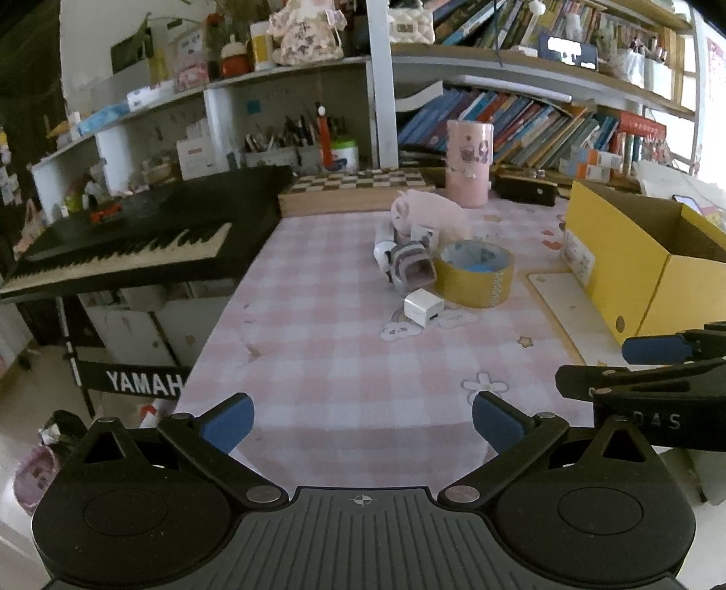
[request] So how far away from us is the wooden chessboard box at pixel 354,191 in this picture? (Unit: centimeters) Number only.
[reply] 58.2
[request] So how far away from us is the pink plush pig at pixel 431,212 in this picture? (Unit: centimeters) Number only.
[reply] 40.4
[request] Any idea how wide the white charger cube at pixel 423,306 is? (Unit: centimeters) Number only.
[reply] 3.6
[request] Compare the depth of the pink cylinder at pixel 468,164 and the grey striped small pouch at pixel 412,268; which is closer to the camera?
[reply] grey striped small pouch
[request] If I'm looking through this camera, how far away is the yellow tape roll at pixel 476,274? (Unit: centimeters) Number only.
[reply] 33.5
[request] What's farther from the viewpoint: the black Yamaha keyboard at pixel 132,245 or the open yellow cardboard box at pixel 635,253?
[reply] black Yamaha keyboard
